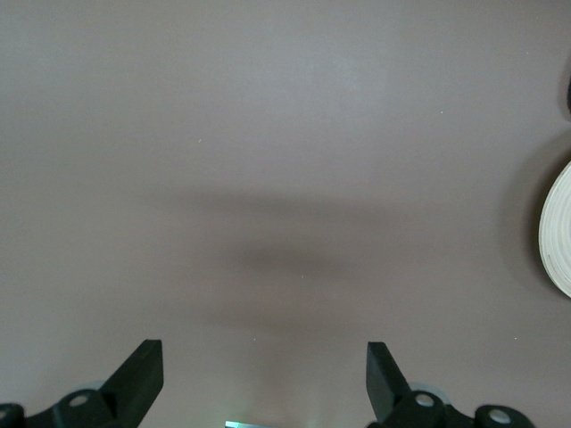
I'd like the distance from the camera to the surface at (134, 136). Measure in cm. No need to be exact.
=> Roughly 54 centimeters.
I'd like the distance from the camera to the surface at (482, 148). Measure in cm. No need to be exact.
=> Roughly 52 centimeters.
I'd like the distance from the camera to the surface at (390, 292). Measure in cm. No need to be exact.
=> Roughly 58 centimeters.
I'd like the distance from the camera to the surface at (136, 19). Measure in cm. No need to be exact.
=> Roughly 50 centimeters.
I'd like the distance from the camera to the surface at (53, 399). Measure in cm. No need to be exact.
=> Roughly 68 centimeters.
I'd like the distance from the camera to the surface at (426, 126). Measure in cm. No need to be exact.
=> Roughly 52 centimeters.
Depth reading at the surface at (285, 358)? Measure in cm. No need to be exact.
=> It's about 63 centimeters away.
